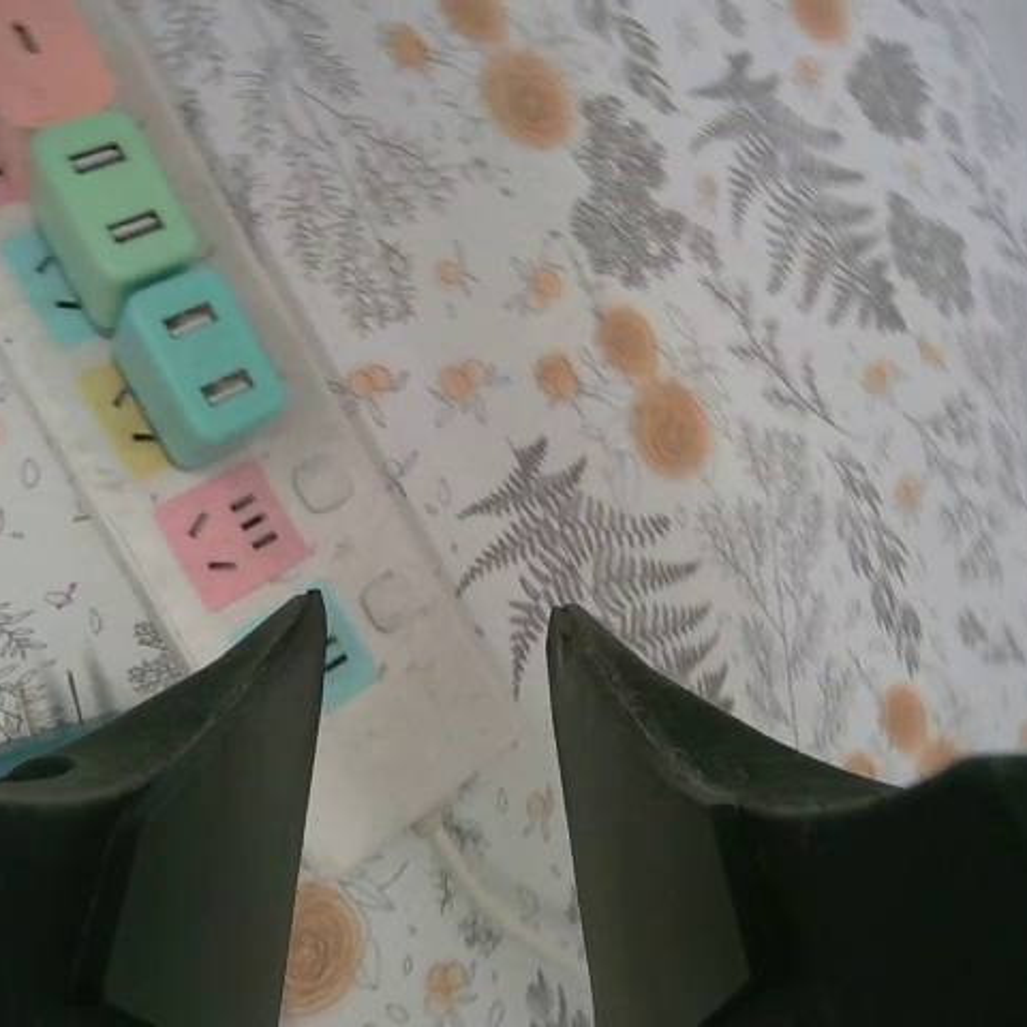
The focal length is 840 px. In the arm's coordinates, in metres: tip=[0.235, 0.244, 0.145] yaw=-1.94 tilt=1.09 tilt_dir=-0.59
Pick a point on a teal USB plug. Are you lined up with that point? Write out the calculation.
Teal USB plug: pixel (191, 358)
Spot straight below the gripper: (273, 636)
Offset right in the image ≈ -0.038 m
Offset up in the image ≈ 0.062 m
Image right, in the arm's axes = (cos(yaw), sin(yaw)) = (cos(-1.94), sin(-1.94)) = (-0.361, -0.933)
Image up, in the arm's axes = (-sin(yaw), cos(yaw)) = (0.933, -0.361)
Move = offset right × image right + offset up × image up = -0.038 × (-0.361, -0.933) + 0.062 × (0.933, -0.361) = (0.072, 0.013) m
New position = tip + move = (0.235, 0.244) + (0.072, 0.013) = (0.307, 0.257) m
Length of the move = √(0.072² + 0.013²) = 0.073 m
Lined up (within 0.02 m)? 0.073 ≥ 0.02, so no
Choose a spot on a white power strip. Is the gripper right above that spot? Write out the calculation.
White power strip: pixel (405, 739)
Spot straight below the gripper: (273, 636)
Offset right in the image ≈ 0.035 m
Offset up in the image ≈ -0.030 m
Image right, in the arm's axes = (cos(yaw), sin(yaw)) = (cos(-1.94), sin(-1.94)) = (-0.361, -0.933)
Image up, in the arm's axes = (-sin(yaw), cos(yaw)) = (0.933, -0.361)
Move = offset right × image right + offset up × image up = 0.035 × (-0.361, -0.933) + (-0.030) × (0.933, -0.361) = (-0.041, -0.022) m
New position = tip + move = (0.235, 0.244) + (-0.041, -0.022) = (0.194, 0.222) m
Length of the move = √((-0.041)² + (-0.022)²) = 0.047 m
Lined up (within 0.02 m)? 0.047 ≥ 0.02, so no
